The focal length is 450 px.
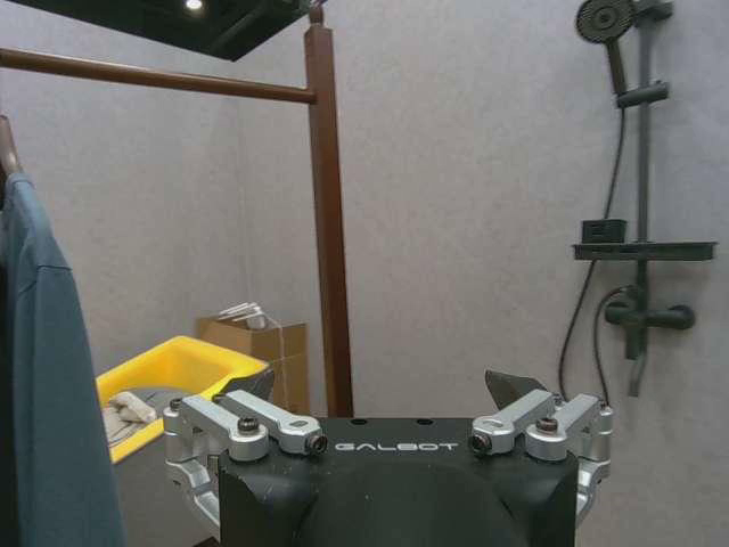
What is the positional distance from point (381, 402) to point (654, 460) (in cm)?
96.8

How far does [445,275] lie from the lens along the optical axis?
61.23 inches

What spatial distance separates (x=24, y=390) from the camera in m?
0.356

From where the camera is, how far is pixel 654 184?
109.4cm

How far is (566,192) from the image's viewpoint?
1242 mm

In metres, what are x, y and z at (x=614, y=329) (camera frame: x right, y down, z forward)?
(0.672, 0.141, 1.180)

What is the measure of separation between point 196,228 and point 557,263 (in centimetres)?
167.3

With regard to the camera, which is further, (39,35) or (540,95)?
(39,35)

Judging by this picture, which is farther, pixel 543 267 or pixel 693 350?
pixel 543 267

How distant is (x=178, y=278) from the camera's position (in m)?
2.180

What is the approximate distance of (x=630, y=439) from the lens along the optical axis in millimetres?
1179

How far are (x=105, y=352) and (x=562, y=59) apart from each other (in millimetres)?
2128

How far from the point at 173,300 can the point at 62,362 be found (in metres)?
1.932

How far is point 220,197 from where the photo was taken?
2260 millimetres

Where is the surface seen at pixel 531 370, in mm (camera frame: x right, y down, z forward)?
(518, 287, 1357)

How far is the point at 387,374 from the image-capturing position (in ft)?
5.893

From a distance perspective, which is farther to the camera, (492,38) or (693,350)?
(492,38)
